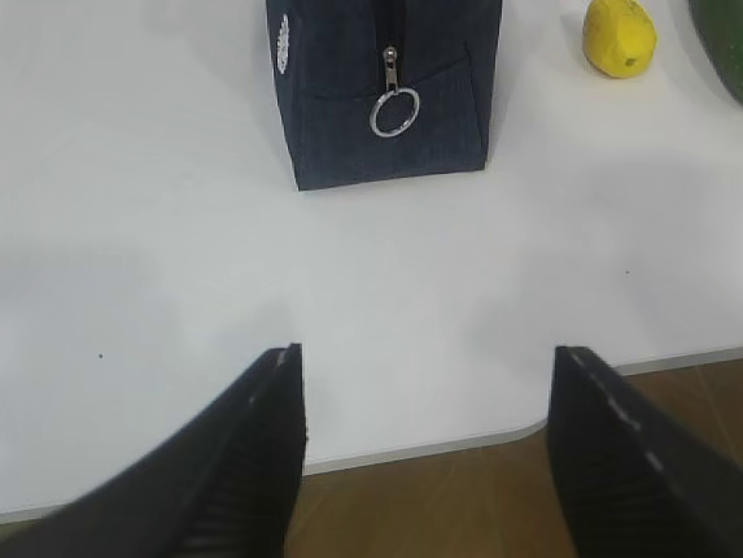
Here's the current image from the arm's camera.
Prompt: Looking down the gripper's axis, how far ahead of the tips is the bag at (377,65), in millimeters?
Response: 267 mm.

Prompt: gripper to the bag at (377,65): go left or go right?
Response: Left.

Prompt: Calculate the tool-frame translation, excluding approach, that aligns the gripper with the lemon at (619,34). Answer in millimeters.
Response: 144 mm right; 35 mm up.

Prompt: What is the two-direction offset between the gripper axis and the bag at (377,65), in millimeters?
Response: 25 mm left; 28 mm up.

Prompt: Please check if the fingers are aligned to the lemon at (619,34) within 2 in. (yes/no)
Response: No.

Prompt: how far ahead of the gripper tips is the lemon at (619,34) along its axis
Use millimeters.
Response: 385 mm.

